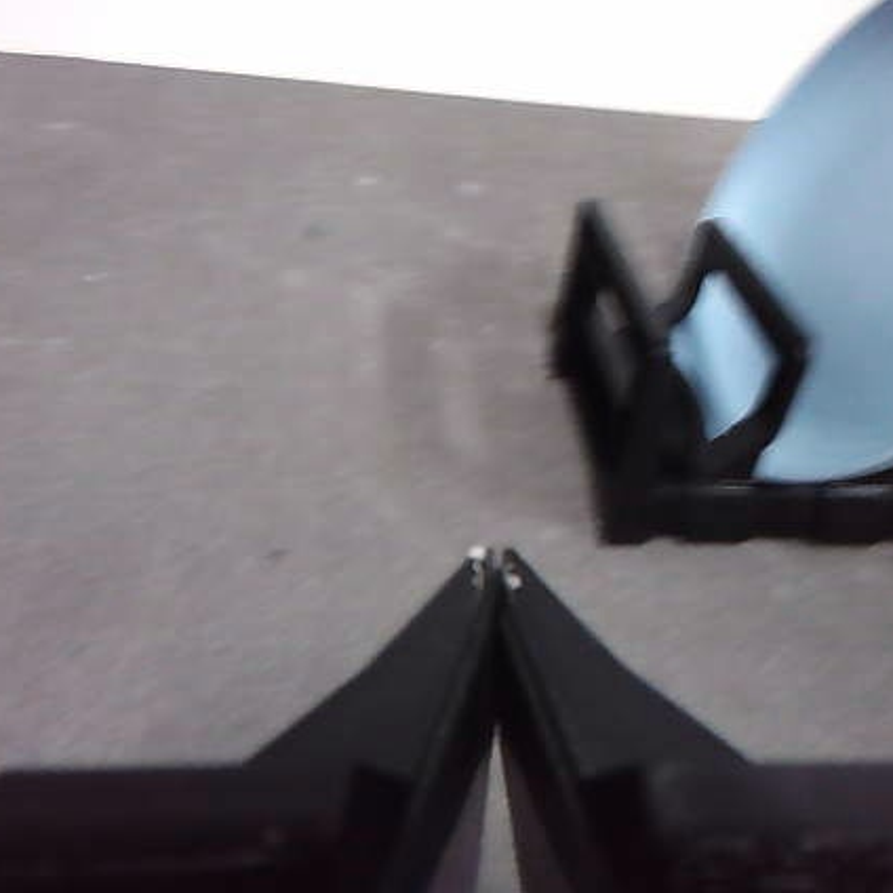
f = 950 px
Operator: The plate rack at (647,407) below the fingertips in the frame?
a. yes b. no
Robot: b
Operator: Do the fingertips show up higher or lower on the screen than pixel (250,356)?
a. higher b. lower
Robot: b
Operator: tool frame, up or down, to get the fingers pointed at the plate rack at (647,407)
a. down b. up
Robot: a
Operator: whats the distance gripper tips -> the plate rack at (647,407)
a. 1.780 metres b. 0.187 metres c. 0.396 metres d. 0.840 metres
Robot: b
